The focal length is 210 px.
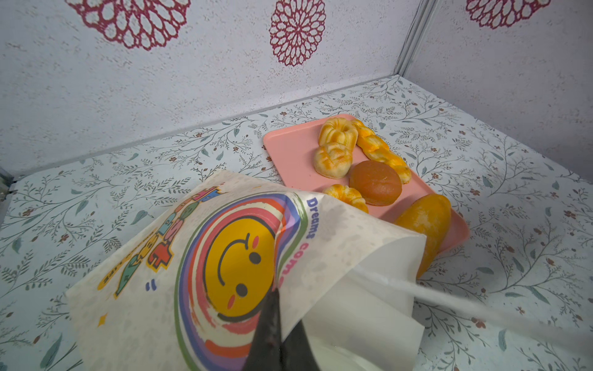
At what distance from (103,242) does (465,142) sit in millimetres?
816

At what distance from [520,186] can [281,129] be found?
536 mm

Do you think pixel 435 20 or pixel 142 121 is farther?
pixel 435 20

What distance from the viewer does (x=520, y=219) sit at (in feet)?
1.29

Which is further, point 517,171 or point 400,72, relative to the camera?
point 400,72

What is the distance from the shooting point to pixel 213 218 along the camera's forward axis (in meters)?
0.15

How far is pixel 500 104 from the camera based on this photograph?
1.965 ft

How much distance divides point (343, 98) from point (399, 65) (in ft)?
1.09

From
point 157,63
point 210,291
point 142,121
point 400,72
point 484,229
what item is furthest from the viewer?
point 400,72

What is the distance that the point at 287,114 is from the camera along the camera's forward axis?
59.5cm

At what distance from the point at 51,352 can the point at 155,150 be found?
35.7 centimetres

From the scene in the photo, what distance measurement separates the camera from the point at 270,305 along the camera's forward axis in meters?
0.07

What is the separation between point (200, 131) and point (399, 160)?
1.557ft

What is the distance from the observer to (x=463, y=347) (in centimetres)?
27.2

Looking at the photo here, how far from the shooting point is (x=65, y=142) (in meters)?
0.47

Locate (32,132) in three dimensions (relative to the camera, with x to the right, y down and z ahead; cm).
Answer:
(-51.3, -10.0, 43.1)

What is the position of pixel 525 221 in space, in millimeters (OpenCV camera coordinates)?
(464, 66, 392)

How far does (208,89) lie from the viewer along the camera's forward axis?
0.54m

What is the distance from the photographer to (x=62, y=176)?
0.44 metres

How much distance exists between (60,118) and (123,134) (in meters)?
0.11

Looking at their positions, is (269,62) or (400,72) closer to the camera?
(269,62)

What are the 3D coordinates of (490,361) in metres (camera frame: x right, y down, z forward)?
(0.268, 0.210, 0.264)

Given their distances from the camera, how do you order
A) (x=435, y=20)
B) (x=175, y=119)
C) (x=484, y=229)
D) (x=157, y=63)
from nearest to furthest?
(x=484, y=229), (x=157, y=63), (x=175, y=119), (x=435, y=20)
